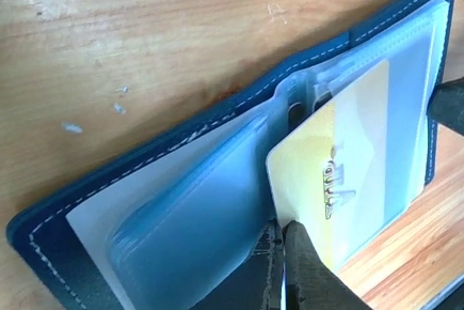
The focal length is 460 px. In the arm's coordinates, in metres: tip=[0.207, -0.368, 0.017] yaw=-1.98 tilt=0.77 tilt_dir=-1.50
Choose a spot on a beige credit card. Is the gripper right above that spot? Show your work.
Beige credit card: pixel (328, 160)
Spot straight below the gripper: (260, 212)
Offset right in the picture ≈ 0.018 m
Offset up in the picture ≈ 0.019 m
Picture right, in the arm's axes = (cos(yaw), sin(yaw)) = (cos(-1.98), sin(-1.98)) = (-0.398, -0.917)
Picture up, in the arm's axes = (-sin(yaw), cos(yaw)) = (0.917, -0.398)
Move = offset right × picture right + offset up × picture up = 0.018 × (-0.398, -0.917) + 0.019 × (0.917, -0.398) = (0.010, -0.024) m
Target = tip + move = (0.207, -0.368) + (0.010, -0.024) = (0.217, -0.392) m
Length of the move = √(0.010² + (-0.024)²) = 0.026 m
Lined up (within 0.02 m)? 0.026 ≥ 0.02, so no
